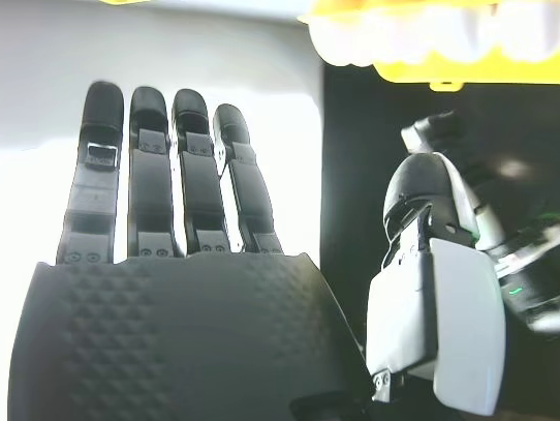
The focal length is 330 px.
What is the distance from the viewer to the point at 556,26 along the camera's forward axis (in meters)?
0.184

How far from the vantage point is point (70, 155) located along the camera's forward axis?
0.312 m

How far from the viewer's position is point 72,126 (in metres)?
0.312

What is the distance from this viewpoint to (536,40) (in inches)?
7.50

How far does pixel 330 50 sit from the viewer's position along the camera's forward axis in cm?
26.6

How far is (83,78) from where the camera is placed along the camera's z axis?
0.313 meters

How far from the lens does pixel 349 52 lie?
10.13 inches
